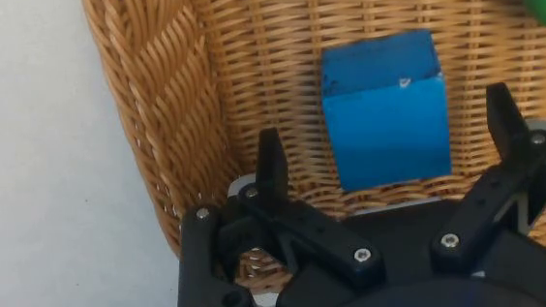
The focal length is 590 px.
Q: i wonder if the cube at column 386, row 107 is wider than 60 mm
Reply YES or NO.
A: NO
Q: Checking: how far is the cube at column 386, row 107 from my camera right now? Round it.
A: That's 0.23 m.
